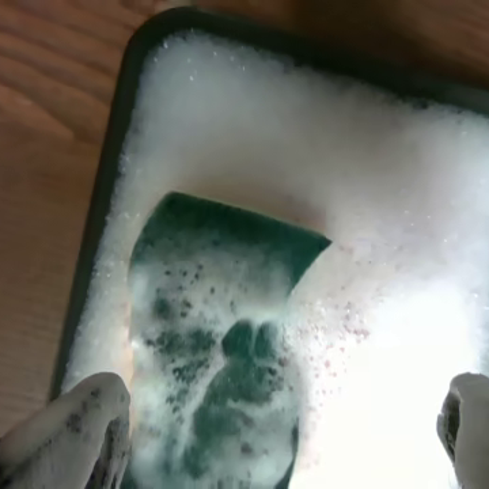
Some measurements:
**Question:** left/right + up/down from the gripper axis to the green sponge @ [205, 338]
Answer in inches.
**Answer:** 1.2 in left / 1.2 in down.

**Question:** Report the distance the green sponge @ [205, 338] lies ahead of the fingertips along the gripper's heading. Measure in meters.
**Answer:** 0.060 m.

